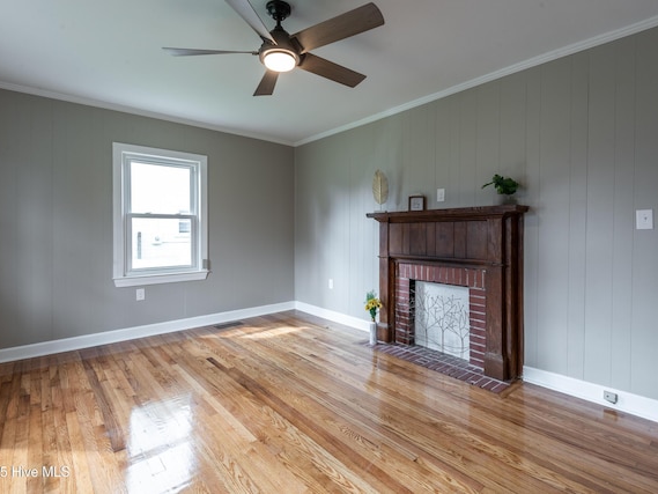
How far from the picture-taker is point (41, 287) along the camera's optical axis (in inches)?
134

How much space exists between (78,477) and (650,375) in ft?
10.8

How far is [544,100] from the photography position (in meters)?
2.63

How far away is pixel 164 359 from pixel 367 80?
3114 mm

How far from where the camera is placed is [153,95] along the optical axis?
11.2 ft

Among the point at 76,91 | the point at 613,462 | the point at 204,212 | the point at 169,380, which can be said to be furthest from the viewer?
the point at 204,212

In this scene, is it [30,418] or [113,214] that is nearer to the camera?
[30,418]

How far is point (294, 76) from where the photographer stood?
2993 millimetres

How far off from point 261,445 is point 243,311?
2.92 meters

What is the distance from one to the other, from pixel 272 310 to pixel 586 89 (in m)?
4.20

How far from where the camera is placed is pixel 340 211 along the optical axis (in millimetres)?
4475

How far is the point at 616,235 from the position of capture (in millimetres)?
2310

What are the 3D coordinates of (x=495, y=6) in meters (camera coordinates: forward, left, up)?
(2.04, -0.98, 1.41)

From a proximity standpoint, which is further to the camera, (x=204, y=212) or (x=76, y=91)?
(x=204, y=212)

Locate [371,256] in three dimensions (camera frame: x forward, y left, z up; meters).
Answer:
(4.05, -0.50, -0.11)

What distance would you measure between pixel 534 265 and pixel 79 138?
4.36 m

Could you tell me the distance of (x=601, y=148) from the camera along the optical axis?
2362 mm

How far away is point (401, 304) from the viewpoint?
11.8ft

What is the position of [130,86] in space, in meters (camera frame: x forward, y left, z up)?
(3.21, 1.80, 1.45)

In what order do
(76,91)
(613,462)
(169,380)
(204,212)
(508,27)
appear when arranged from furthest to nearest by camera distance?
(204,212) → (76,91) → (169,380) → (508,27) → (613,462)

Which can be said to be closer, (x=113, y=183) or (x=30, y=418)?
(x=30, y=418)

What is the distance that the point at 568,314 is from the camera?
8.34 feet

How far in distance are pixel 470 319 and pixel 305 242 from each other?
106 inches
